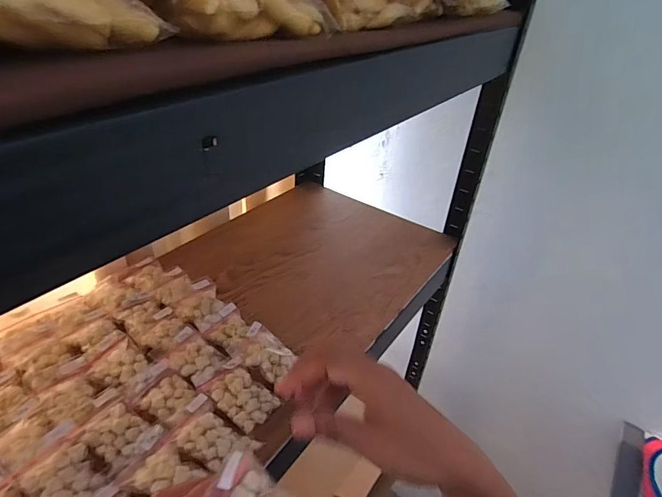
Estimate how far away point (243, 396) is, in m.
0.359
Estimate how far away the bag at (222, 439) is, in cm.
32.9
